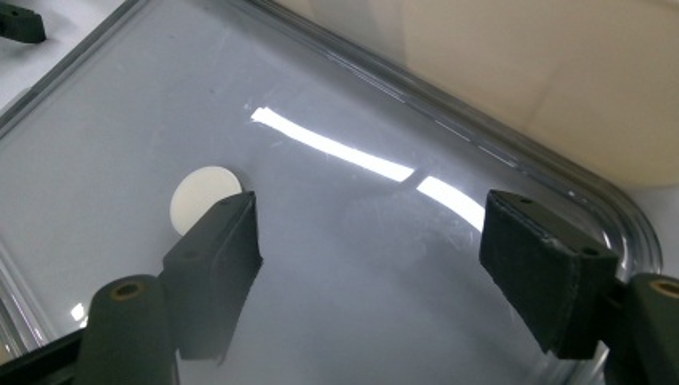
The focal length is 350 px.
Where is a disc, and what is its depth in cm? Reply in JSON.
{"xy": [204, 196], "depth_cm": 15.8}
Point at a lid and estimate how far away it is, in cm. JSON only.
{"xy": [337, 241], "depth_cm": 14.2}
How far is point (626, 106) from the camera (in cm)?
9.8
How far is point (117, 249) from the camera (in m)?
0.163
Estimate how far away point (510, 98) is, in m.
0.130
